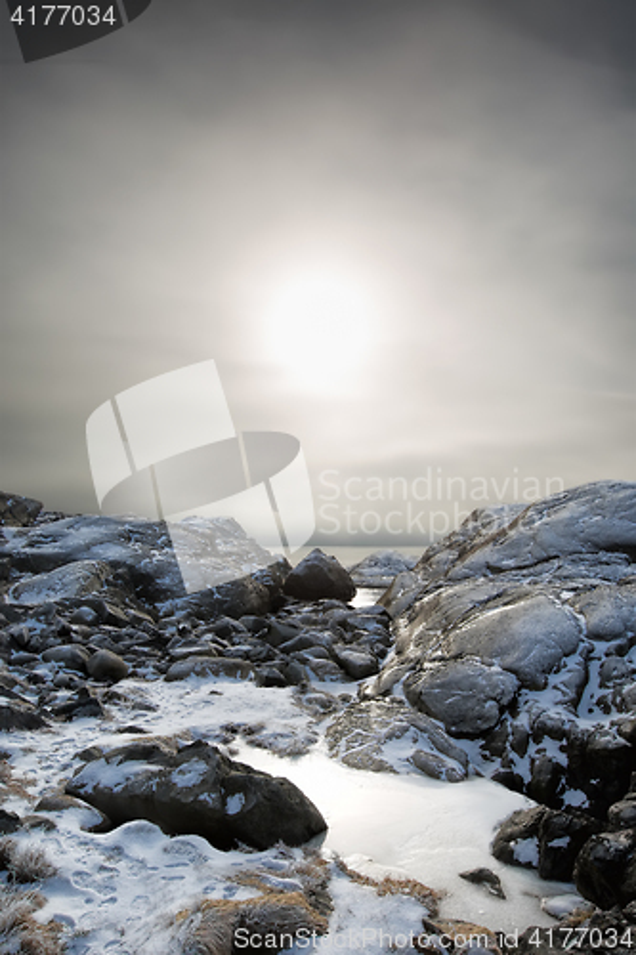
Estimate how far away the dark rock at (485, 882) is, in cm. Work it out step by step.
Opposite edges: (460, 873), (506, 897)
Actual size ≈ 40.4 cm
Apparent size = √((506 − 460)² + (897 − 873)²) = 52 px
Focal length ≈ 540 px
Distance = focal length × actual size / apparent size = 540 × 40.4 / 52 = 419.5 cm
